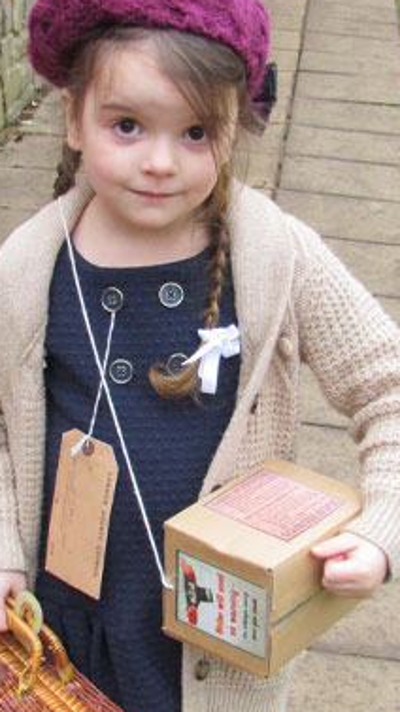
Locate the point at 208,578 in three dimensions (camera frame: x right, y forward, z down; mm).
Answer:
(9, 1559, 248)

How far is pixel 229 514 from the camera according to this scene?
1583 mm

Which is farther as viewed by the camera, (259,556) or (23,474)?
(23,474)

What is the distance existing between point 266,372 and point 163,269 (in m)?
0.18

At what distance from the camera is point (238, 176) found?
179 cm

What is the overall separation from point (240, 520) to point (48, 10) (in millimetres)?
642

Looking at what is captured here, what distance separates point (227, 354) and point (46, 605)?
43 centimetres

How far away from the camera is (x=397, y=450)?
1.66 m

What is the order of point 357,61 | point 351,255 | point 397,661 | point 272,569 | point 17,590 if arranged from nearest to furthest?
point 272,569
point 17,590
point 397,661
point 351,255
point 357,61

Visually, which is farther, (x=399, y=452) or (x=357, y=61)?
(x=357, y=61)

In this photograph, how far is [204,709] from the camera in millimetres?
1764

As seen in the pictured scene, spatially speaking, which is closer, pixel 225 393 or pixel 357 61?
pixel 225 393

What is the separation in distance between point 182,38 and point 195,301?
0.32m

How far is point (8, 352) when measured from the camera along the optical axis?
1739mm

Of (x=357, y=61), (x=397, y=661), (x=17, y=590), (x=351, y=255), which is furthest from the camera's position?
(x=357, y=61)

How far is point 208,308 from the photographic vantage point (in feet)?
5.58

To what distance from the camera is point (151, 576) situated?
1741 millimetres

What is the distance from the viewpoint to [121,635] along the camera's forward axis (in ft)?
5.75

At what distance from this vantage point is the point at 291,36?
7276mm

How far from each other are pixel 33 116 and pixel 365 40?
2.09 m

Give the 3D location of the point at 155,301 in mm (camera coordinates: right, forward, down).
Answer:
(-55, 1713, -67)

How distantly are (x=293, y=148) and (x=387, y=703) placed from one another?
336 cm

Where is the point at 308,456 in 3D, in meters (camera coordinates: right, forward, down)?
(0.28, 3.57, 0.25)
